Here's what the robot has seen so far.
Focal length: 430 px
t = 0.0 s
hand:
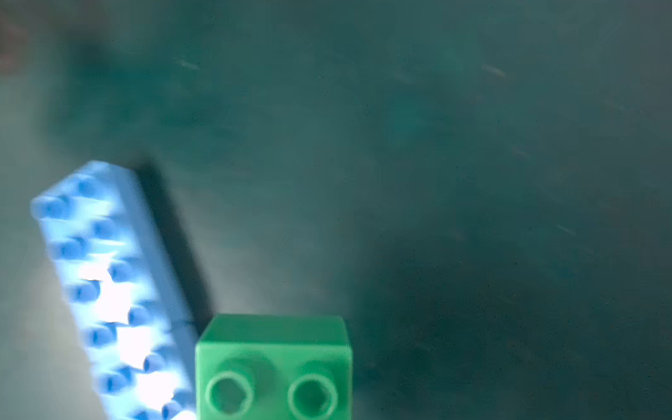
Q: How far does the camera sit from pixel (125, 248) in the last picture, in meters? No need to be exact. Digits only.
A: 0.15
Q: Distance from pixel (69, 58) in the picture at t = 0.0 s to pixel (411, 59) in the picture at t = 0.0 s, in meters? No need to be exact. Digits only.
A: 0.15
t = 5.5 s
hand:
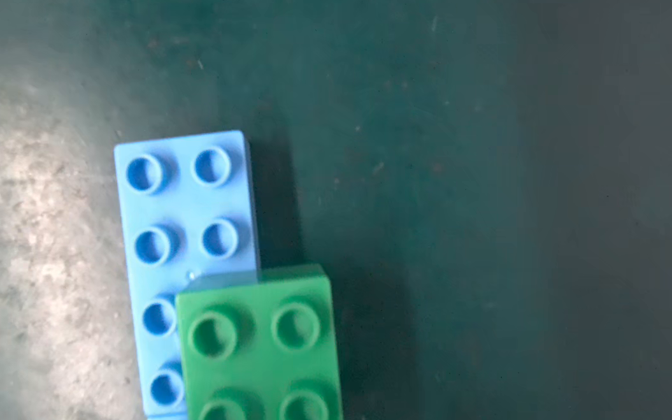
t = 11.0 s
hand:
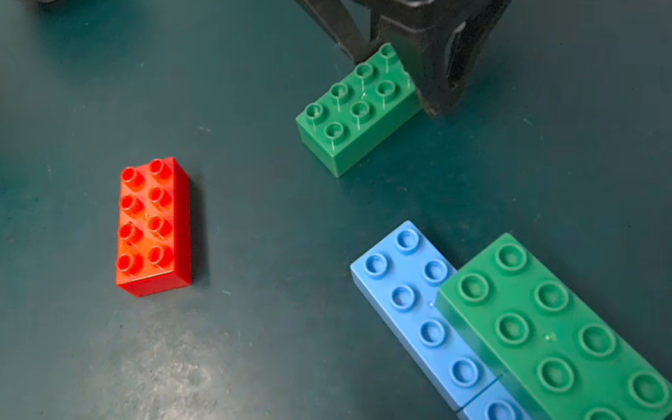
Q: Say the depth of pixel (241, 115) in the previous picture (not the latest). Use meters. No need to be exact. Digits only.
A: 0.13
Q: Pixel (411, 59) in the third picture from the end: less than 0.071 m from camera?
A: nope
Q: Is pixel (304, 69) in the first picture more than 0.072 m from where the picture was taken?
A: yep
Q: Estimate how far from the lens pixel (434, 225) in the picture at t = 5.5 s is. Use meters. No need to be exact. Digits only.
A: 0.14
